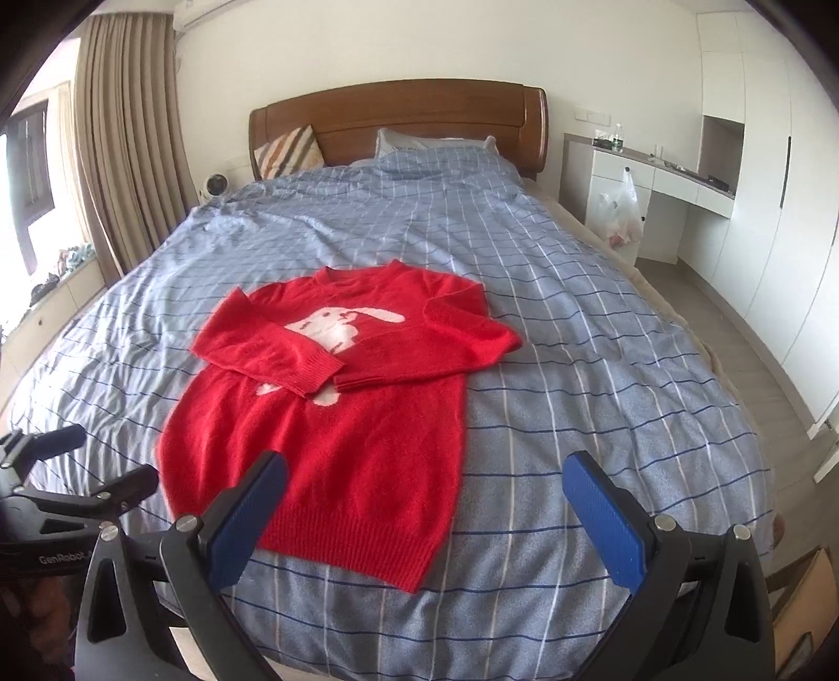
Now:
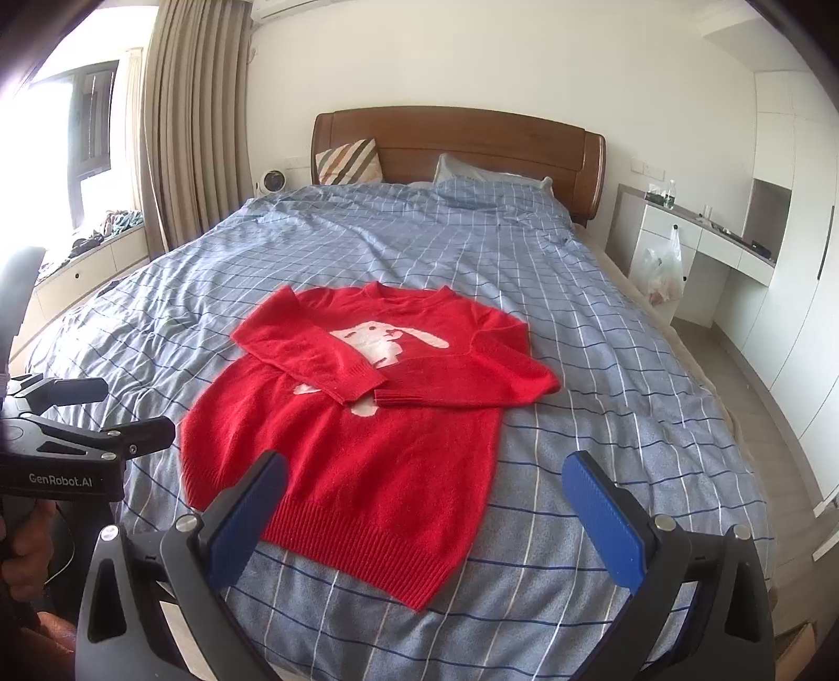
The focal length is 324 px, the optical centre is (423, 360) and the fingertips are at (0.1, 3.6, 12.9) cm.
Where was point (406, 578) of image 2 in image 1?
[394, 561]
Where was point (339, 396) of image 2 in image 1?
[300, 390]
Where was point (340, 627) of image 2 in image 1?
[343, 620]
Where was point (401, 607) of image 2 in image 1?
[396, 591]
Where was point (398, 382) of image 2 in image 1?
[356, 365]
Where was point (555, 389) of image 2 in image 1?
[517, 346]
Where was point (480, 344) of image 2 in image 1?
[432, 312]
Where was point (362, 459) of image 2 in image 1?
[330, 449]
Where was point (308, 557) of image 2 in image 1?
[296, 555]
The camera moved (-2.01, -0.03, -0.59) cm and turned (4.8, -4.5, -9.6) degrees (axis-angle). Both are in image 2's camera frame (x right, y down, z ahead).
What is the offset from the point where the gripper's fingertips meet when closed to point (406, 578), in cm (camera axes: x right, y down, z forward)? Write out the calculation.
Match in image 1: (394, 561)
Lens distortion: too large to triangulate
Depth by eye: about 21.1 cm
Right of the camera: about -1.4 cm
Down from the camera: about 17.0 cm
Offset = (right, down, depth) - fingertips = (-1.4, 17.0, 21.1) - (0.1, 3.6, 12.9) = (-1.5, 13.4, 8.2) cm
Would the fingertips close on that exact spot? no
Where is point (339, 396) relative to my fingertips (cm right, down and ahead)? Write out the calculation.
Match in image 1: (300, 390)
Lens distortion: too large to triangulate
Depth by eye: about 32.8 cm
Right of the camera: about -8.8 cm
Down from the camera: about 3.8 cm
Offset = (right, down, depth) - fingertips = (-8.8, 3.8, 32.8) - (0.1, 3.6, 12.9) = (-8.9, 0.2, 19.9) cm
Would the fingertips close on that exact spot? no
